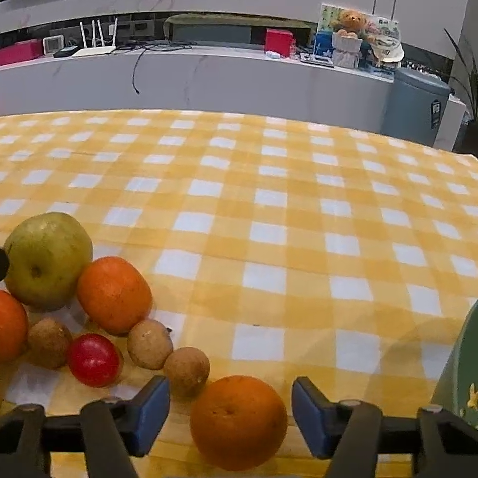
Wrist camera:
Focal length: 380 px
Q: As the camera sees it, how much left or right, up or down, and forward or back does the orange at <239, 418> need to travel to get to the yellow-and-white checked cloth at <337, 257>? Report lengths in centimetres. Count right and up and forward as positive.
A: +8.0, +8.3, +13.4
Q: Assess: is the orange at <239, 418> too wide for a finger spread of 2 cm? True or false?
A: true
